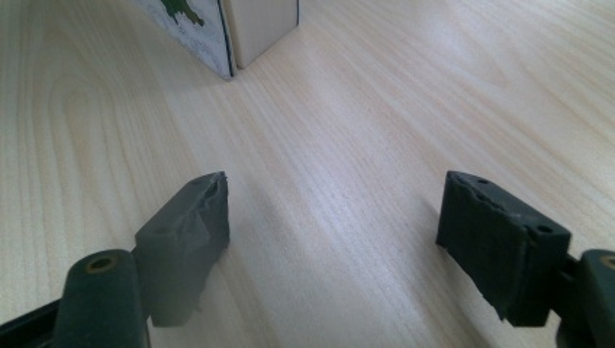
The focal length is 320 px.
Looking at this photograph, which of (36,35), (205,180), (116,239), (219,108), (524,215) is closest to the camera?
(524,215)

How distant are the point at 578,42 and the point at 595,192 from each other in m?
0.086

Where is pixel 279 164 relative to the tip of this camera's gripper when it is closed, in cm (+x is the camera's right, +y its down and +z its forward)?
(-1.9, -1.0, 0.8)

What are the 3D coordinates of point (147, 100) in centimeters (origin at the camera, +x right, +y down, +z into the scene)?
(-7.0, -3.2, 13.7)

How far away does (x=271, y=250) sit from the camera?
4.11 inches

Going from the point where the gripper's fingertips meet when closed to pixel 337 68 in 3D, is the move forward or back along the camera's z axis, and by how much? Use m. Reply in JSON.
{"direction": "forward", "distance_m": 0.034}

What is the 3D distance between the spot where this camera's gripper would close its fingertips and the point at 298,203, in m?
0.013

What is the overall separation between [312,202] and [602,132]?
0.398 feet

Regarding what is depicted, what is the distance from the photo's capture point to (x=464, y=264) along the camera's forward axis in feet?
0.257

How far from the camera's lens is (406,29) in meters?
0.159

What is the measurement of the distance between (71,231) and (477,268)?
126mm

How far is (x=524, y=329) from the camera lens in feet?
0.269

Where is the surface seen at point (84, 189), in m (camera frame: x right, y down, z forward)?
(-0.082, 0.006, 0.116)

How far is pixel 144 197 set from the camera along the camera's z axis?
0.114 meters

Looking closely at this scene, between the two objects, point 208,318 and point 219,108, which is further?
point 219,108

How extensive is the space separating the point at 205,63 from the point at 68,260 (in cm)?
9.8

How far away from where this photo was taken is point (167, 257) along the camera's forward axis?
63mm

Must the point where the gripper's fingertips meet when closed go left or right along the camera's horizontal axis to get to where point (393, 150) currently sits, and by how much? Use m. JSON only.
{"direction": "right", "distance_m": 0.025}

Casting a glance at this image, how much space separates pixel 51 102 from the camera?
0.452 ft

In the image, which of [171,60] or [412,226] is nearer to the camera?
[412,226]

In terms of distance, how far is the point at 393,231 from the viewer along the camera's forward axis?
10.7 cm

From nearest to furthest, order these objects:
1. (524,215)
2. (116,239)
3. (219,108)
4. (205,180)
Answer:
1. (524,215)
2. (205,180)
3. (116,239)
4. (219,108)

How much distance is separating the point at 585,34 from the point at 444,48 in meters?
0.073

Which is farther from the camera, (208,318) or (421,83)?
(421,83)

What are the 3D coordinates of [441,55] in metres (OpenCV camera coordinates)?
(0.064, -0.056, 0.150)

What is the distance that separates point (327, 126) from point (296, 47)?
5.1 cm

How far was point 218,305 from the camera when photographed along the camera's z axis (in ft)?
0.315
